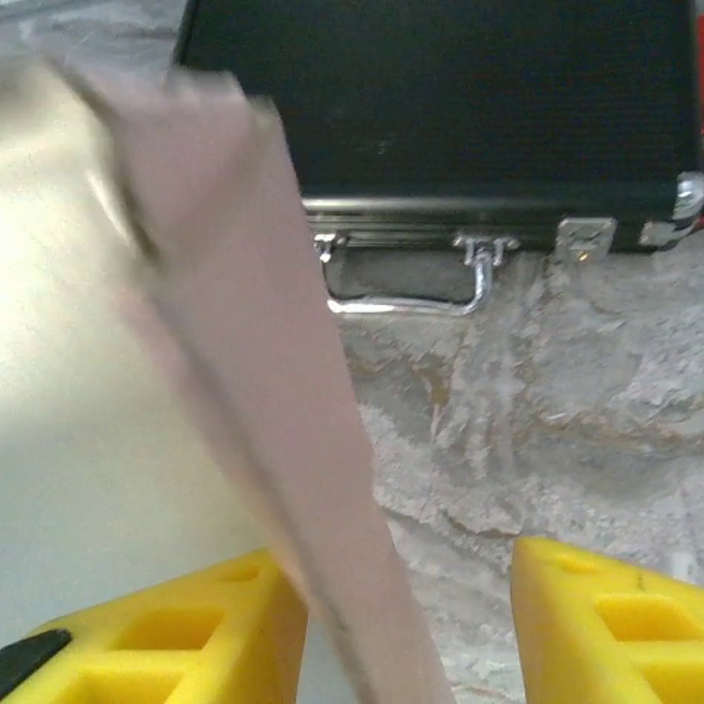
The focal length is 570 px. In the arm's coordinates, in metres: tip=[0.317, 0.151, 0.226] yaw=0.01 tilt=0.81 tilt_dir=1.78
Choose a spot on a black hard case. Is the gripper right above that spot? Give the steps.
Black hard case: at (445, 103)
Spot straight below the gripper: (494, 561)
Offset right in the picture ≈ -0.005 m
Offset up in the picture ≈ 0.223 m
Picture right, in the arm's axes = (cos(yaw), sin(yaw)) = (cos(0.01), sin(0.01)) = (1.000, 0.010)
Picture up, in the arm's axes = (-sin(yaw), cos(yaw)) = (-0.010, 1.000)
Move = offset right × picture right + offset up × picture up = -0.005 × (1.000, 0.010) + 0.223 × (-0.010, 1.000) = (-0.007, 0.223) m
Target = tip + move = (0.317, 0.151) + (-0.007, 0.223) = (0.310, 0.374) m
Length of the move = √((-0.007)² + 0.223²) = 0.223 m
Lined up (within 0.02 m)? 0.223 ≥ 0.02, so no
